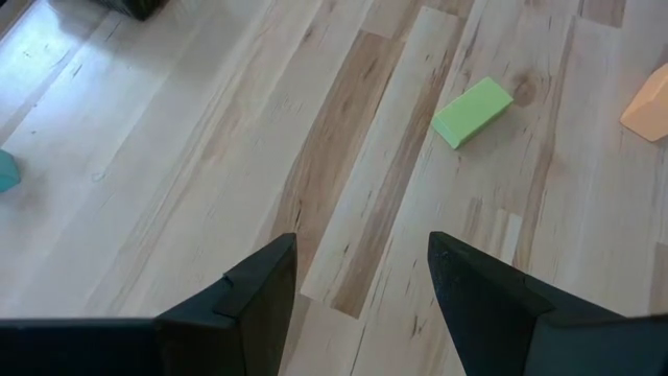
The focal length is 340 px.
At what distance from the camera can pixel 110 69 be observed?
291 mm

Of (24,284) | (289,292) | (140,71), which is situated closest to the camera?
(289,292)

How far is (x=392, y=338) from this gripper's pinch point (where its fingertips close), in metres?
0.143

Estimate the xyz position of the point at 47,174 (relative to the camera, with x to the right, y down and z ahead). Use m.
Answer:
(-0.225, -0.013, 0.260)

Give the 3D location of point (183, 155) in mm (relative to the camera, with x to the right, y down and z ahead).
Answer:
(-121, -28, 266)

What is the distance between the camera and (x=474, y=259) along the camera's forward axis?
0.275ft

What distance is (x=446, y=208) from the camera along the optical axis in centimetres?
25.4

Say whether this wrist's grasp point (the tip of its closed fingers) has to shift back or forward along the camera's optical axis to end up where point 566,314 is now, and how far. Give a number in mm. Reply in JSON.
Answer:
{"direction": "back", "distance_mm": 52}

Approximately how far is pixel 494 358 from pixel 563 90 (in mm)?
294

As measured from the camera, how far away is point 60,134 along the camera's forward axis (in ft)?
0.890

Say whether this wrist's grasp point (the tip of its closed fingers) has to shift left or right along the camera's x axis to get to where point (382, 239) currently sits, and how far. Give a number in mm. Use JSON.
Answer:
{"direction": "right", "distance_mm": 23}

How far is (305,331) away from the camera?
0.743 feet

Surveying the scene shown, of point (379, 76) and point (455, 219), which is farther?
point (379, 76)

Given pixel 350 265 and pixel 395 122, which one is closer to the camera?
pixel 350 265

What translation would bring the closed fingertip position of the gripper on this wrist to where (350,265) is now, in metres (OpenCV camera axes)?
(0.000, 0.034, 0.131)

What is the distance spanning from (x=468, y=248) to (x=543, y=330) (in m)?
0.036

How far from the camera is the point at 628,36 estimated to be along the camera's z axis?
0.997ft

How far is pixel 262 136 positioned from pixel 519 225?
0.208 m

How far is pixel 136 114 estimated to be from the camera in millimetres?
277

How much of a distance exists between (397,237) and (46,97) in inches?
12.27

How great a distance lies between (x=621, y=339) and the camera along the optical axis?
0.043 metres

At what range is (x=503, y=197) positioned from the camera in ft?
0.842

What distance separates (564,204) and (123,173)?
34.0 cm

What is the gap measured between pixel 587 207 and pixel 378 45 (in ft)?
0.702

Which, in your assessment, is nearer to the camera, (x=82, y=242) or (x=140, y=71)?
(x=82, y=242)

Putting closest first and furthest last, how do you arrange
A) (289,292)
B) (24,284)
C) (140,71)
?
(289,292) → (24,284) → (140,71)

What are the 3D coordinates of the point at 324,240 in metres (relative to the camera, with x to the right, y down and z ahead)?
(-0.009, 0.036, 0.246)
